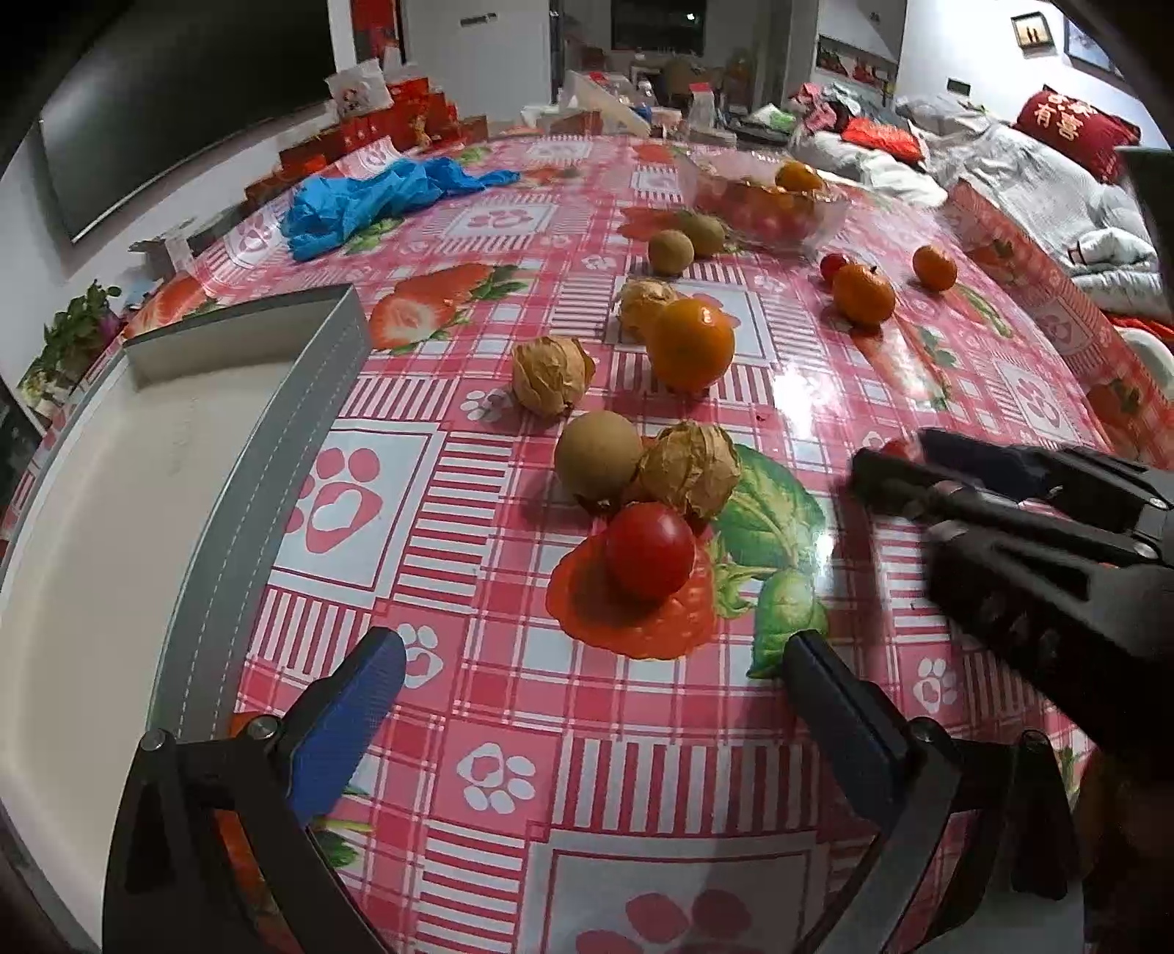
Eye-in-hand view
In reality, the cherry tomato near x=650, y=548 is 0.9 inches wide.
Relative to the camera, the orange near x=690, y=343 sits at a depth of 5.8 inches.
The camera depth at the cherry tomato near x=650, y=548 is 4.4 inches.
